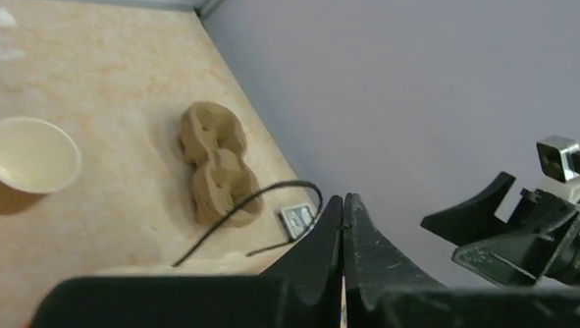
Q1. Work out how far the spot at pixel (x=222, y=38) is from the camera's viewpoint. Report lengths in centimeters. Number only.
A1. 102.3

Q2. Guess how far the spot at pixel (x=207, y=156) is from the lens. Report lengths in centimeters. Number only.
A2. 68.2

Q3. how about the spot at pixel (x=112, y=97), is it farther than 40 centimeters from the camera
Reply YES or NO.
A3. YES

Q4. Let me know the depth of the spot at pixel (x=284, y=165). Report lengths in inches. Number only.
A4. 36.7

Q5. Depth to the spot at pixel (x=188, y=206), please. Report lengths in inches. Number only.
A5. 27.6

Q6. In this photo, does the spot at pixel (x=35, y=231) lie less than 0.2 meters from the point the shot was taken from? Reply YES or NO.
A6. NO

